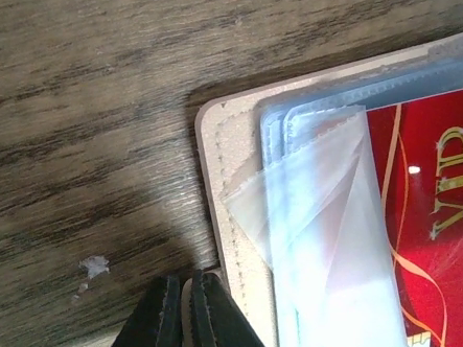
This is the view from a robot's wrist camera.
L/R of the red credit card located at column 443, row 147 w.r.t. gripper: Right
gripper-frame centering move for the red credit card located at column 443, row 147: 5.9cm to the right, then 3.3cm up
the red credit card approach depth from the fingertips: 1.2cm
